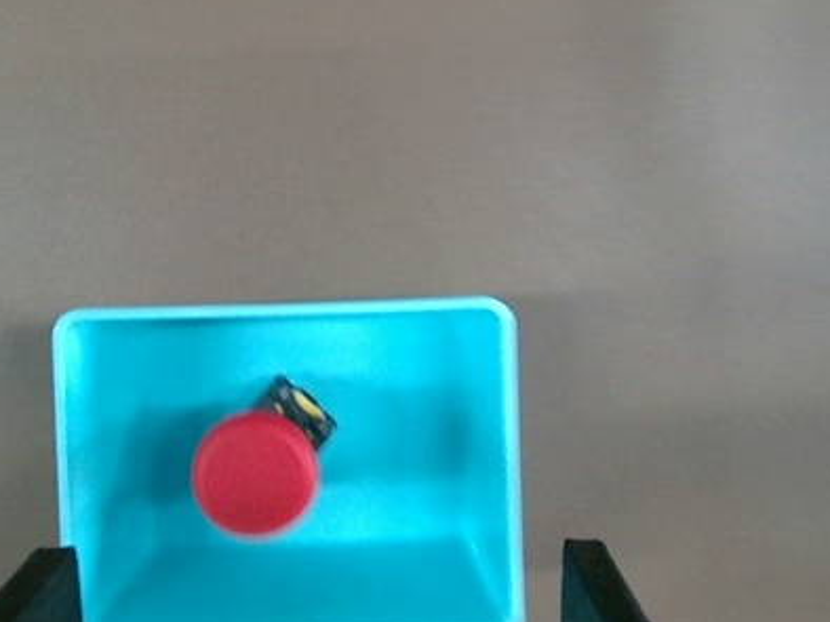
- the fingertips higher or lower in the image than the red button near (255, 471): lower
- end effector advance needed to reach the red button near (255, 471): 8.0 cm
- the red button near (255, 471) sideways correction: 2.6 cm left
